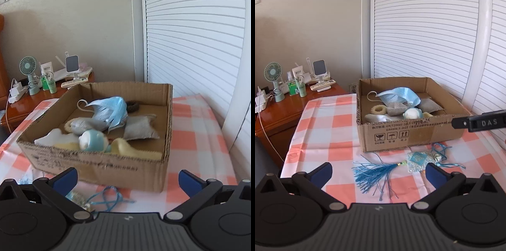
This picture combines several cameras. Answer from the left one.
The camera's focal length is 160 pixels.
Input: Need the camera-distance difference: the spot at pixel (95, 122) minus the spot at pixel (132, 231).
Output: Taking the spot at pixel (132, 231) as the reference, the spot at pixel (95, 122) is farther away by 25.3cm.
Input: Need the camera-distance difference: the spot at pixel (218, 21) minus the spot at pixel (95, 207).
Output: Taking the spot at pixel (95, 207) as the reference, the spot at pixel (218, 21) is farther away by 7.3cm.
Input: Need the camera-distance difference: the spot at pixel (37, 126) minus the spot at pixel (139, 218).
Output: Taking the spot at pixel (139, 218) as the reference, the spot at pixel (37, 126) is farther away by 23.1cm.
